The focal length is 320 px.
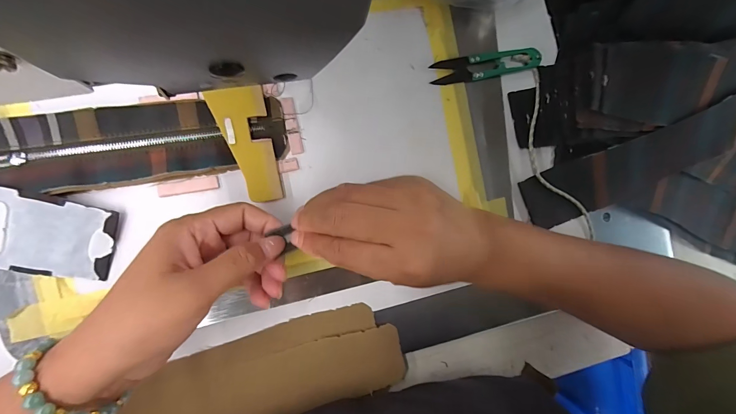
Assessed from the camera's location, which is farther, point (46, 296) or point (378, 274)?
point (46, 296)

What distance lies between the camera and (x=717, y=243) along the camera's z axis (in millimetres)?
361

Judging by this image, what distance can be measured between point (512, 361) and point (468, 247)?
0.576ft

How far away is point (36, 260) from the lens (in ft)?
0.764

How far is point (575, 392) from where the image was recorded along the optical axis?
478mm

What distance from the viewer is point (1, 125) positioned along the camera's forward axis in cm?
22.3

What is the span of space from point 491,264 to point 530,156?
0.127 meters

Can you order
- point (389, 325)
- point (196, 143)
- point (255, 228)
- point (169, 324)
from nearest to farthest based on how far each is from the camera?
point (169, 324)
point (255, 228)
point (196, 143)
point (389, 325)

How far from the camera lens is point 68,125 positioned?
0.762 ft

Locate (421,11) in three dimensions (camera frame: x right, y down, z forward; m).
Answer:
(0.048, -0.175, 0.289)

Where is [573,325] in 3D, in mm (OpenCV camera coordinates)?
(208, 121, 328)

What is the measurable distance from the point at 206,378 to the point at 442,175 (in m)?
0.253

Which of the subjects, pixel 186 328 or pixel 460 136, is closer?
pixel 186 328

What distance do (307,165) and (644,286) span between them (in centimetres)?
27.0

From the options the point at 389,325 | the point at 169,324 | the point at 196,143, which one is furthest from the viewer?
the point at 389,325

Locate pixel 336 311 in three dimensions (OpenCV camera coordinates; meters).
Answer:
(-0.026, 0.088, 0.272)

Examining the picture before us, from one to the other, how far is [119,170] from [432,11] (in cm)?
28.8

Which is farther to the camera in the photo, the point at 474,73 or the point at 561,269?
the point at 474,73

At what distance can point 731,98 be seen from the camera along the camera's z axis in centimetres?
27.8

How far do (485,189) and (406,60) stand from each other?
0.136 meters

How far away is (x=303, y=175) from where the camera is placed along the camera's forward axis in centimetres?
27.1

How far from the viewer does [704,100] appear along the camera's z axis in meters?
0.277

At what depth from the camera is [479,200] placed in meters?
0.295
